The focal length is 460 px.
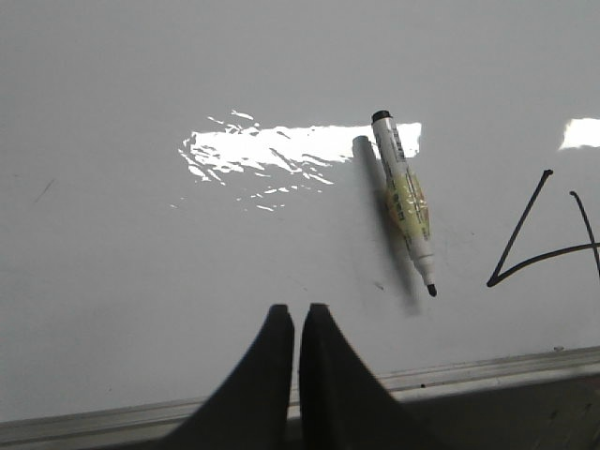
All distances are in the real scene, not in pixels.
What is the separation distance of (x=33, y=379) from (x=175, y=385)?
0.241 feet

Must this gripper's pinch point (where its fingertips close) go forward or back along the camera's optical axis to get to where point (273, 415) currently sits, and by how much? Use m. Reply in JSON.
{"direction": "back", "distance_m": 0.048}

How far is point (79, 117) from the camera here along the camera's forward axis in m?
0.294

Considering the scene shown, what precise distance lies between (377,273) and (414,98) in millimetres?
143

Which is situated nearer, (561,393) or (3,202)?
(3,202)

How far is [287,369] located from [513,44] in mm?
406

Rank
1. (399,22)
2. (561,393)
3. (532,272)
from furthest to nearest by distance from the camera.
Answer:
(399,22) > (532,272) > (561,393)

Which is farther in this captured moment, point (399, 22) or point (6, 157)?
point (399, 22)

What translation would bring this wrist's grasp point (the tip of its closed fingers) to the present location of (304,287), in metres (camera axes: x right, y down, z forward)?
(0.003, 0.019, 0.180)

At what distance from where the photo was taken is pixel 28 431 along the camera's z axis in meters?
0.237

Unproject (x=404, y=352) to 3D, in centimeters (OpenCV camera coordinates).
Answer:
(6.7, 9.4, 29.9)

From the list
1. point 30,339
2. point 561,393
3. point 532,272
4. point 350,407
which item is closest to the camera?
point 350,407

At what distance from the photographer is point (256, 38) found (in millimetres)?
343

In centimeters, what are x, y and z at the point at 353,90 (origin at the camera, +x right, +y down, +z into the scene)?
(4.0, -8.8, 35.0)

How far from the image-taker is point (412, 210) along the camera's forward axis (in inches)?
11.97

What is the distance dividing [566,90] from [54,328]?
42.5 cm

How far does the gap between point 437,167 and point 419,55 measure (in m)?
0.096

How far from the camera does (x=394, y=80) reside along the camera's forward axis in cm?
36.2

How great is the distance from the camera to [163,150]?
0.301 metres

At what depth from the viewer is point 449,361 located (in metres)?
0.304

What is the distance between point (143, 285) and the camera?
27.4 centimetres

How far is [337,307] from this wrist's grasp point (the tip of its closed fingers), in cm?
18.6

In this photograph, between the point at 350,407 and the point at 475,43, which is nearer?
the point at 350,407

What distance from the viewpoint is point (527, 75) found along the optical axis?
0.395m

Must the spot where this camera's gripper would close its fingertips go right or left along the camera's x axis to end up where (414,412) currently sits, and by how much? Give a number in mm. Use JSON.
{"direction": "right", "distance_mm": 71}

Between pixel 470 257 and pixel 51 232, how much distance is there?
27.3cm

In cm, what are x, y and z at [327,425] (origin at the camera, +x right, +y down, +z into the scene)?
(0.4, 3.2, 6.8)
